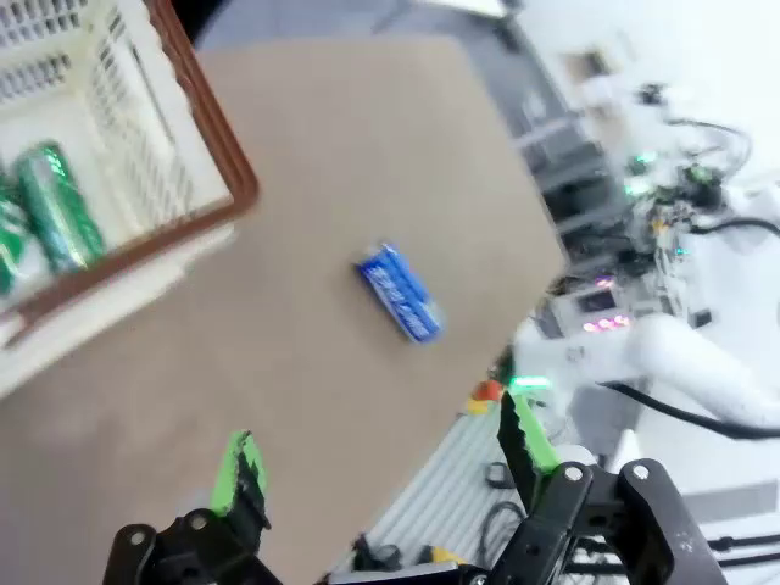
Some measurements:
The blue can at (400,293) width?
around 54 mm

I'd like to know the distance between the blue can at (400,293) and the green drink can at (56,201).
around 398 mm

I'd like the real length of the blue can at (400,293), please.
around 134 mm

